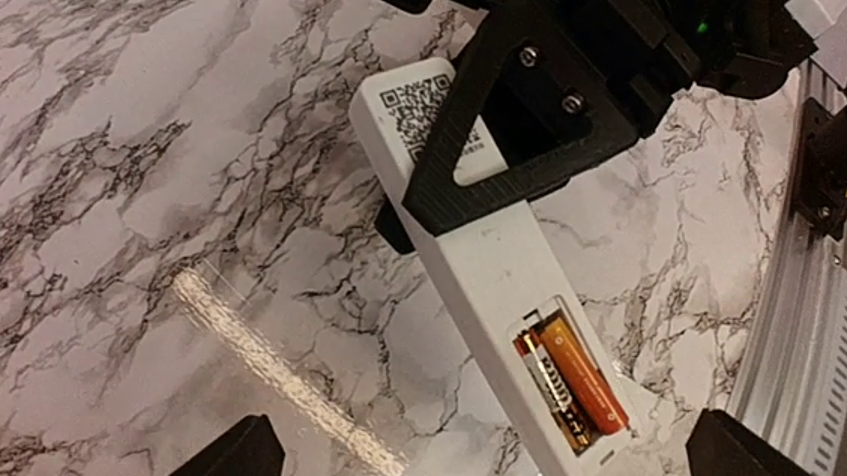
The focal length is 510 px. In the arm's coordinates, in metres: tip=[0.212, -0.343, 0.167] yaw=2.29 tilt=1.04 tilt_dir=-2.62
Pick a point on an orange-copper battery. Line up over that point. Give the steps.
Orange-copper battery: pixel (592, 392)
Going straight down, the gripper lands at: (390, 468)
Gap right in the picture ≈ 0.048 m
Gap up in the picture ≈ 0.020 m
Picture right, in the arm's axes = (cos(yaw), sin(yaw)) = (cos(2.29), sin(2.29)) = (-0.659, 0.752)
Picture up, in the arm's axes = (-sin(yaw), cos(yaw)) = (-0.752, -0.659)
Move = gap right × picture right + gap up × picture up = 0.048 × (-0.659, 0.752) + 0.020 × (-0.752, -0.659) = (-0.047, 0.023) m
New position = tip + move = (0.212, -0.343) + (-0.047, 0.023) = (0.165, -0.320) m
Distance to move = √((-0.047)² + 0.023²) = 0.052 m
Lined up to begin with (within 0.02 m)? 0.052 ≥ 0.02, so no
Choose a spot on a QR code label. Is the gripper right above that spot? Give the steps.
QR code label: pixel (415, 101)
Going straight down, the gripper lands at: (390, 468)
Gap right in the picture ≈ -0.016 m (measured in the arm's xy plane; from this camera angle, the point appears right of the landing spot)
Gap up in the picture ≈ 0.102 m
Picture right, in the arm's axes = (cos(yaw), sin(yaw)) = (cos(2.29), sin(2.29)) = (-0.659, 0.752)
Picture up, in the arm's axes = (-sin(yaw), cos(yaw)) = (-0.752, -0.659)
Move = gap right × picture right + gap up × picture up = -0.016 × (-0.659, 0.752) + 0.102 × (-0.752, -0.659) = (-0.066, -0.079) m
New position = tip + move = (0.212, -0.343) + (-0.066, -0.079) = (0.146, -0.422) m
Distance to move = √((-0.066)² + (-0.079)²) = 0.103 m
Lined up (within 0.02 m)? 0.103 ≥ 0.02, so no
